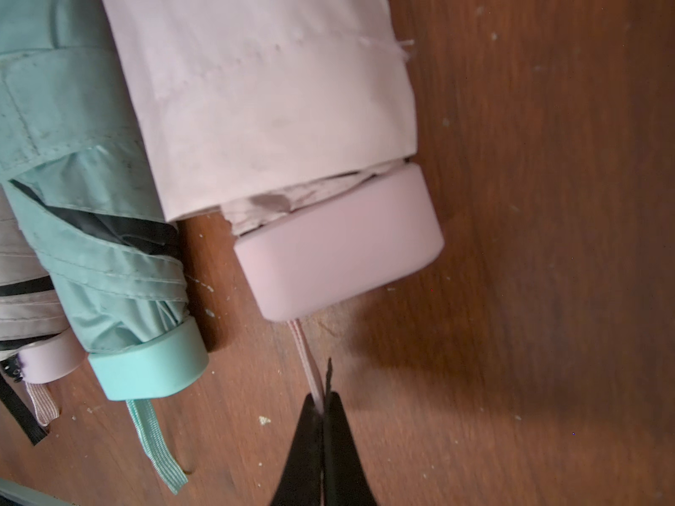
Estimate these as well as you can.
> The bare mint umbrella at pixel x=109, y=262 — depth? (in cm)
~10.1 cm
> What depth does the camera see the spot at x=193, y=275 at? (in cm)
~12.7 cm
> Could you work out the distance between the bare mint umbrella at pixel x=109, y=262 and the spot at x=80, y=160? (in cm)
~3.4 cm
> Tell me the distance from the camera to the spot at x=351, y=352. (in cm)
~11.0 cm
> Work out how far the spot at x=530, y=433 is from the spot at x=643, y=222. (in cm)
~6.8 cm
